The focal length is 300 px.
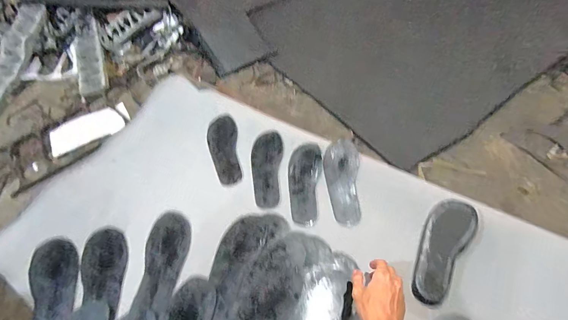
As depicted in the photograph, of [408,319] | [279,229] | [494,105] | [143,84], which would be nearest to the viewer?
[408,319]

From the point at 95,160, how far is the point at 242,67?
22.66 inches

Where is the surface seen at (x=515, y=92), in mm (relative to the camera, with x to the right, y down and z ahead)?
(727, -210, 945)

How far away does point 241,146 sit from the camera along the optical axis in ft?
2.805

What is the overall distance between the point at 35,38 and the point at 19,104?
0.338 metres

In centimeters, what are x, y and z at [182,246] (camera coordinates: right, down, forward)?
(-23.5, 20.1, 69.7)

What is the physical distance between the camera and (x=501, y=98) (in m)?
0.933

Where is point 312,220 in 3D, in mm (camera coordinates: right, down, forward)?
(70, 146, 731)

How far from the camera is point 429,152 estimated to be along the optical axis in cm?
82.9

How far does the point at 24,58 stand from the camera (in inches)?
45.59

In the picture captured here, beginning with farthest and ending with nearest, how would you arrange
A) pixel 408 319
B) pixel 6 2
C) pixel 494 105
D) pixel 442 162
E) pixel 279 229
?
pixel 6 2 → pixel 494 105 → pixel 442 162 → pixel 279 229 → pixel 408 319

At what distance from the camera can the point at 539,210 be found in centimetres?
73.1

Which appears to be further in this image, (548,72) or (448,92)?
(548,72)

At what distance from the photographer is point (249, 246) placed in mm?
681

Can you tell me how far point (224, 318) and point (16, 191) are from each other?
69.0 centimetres

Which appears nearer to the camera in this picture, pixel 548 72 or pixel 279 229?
pixel 279 229

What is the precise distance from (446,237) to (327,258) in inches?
10.22

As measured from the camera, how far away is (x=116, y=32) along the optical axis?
124.6 centimetres

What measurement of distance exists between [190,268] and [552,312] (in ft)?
2.367

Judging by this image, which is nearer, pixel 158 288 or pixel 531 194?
pixel 158 288

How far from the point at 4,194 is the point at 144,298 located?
532mm

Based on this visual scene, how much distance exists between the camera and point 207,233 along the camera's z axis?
715mm

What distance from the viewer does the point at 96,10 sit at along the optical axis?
1.245 metres
